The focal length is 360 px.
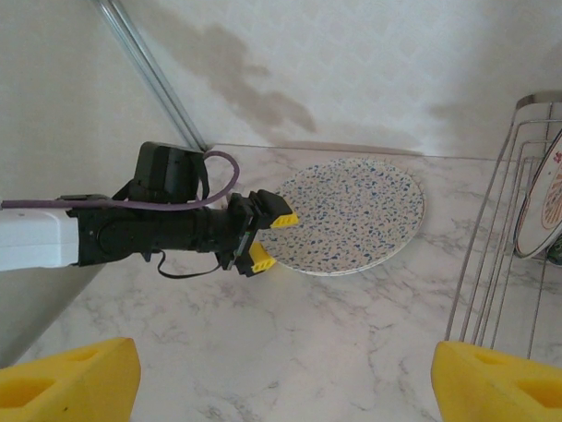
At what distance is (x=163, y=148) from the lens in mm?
395

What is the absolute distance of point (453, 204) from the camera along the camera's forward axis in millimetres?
516

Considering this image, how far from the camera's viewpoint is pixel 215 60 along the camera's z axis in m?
0.70

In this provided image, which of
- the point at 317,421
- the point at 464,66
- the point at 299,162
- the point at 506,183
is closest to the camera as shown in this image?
the point at 317,421

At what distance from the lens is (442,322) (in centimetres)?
40.7

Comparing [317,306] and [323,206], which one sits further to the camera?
[323,206]

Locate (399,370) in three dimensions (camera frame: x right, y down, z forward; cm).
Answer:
(12.8, 17.3, 38.7)

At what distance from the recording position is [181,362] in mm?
496

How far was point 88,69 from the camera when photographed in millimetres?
721

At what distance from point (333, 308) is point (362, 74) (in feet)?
1.15

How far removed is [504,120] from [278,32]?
35.7 cm

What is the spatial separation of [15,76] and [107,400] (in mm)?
744

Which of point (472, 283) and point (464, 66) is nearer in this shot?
point (472, 283)

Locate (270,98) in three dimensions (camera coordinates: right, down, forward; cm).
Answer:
(-1.9, -21.4, 69.5)

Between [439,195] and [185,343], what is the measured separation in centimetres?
43.1

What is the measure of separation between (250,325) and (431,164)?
37.9cm

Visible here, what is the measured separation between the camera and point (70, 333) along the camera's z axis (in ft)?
2.03

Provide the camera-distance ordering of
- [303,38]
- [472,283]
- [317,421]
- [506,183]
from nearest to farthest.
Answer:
[317,421]
[472,283]
[506,183]
[303,38]

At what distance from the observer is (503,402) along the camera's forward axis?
0.210 feet

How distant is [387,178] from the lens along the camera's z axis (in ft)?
1.90

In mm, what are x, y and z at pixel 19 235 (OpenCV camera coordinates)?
(-226, 21, 312)

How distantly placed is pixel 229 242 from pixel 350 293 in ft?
0.56

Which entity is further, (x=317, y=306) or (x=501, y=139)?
(x=501, y=139)
